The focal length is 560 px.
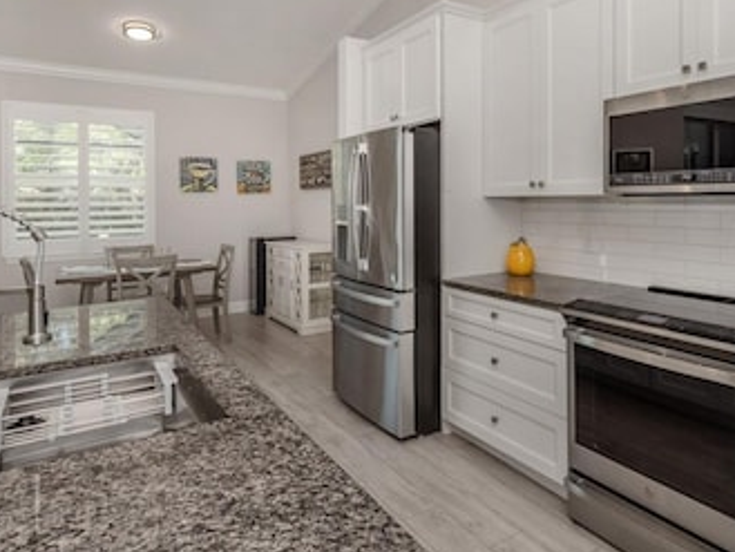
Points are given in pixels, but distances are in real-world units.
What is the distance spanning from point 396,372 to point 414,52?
1.90 m

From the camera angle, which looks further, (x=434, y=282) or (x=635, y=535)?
(x=434, y=282)

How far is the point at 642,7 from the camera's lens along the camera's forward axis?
6.84 feet

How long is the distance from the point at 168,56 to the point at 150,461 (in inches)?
223

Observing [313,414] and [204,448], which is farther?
[313,414]

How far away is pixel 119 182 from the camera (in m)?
6.30

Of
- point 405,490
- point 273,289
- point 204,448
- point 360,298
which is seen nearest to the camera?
point 204,448

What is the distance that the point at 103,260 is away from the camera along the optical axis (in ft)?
20.4

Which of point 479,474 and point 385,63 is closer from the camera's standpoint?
point 479,474

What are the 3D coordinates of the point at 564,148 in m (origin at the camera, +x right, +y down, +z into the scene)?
(0.99, -0.64, 2.62)

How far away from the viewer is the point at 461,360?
10.1 feet

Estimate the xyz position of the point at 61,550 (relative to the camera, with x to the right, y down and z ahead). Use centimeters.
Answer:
(-39, 35, 85)

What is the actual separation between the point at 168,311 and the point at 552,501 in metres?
1.84

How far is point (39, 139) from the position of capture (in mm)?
5918

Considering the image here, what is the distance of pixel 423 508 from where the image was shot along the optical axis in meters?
2.60

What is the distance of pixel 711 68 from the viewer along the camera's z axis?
1864 mm

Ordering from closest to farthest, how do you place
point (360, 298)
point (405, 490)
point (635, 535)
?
point (635, 535) → point (405, 490) → point (360, 298)

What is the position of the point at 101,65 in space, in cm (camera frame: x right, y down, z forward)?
(-270, -222, 595)

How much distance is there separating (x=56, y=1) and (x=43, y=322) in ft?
13.6

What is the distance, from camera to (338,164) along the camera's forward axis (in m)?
3.67

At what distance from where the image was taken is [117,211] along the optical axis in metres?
6.31

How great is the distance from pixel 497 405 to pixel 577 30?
189cm

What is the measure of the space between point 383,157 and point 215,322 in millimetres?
3380
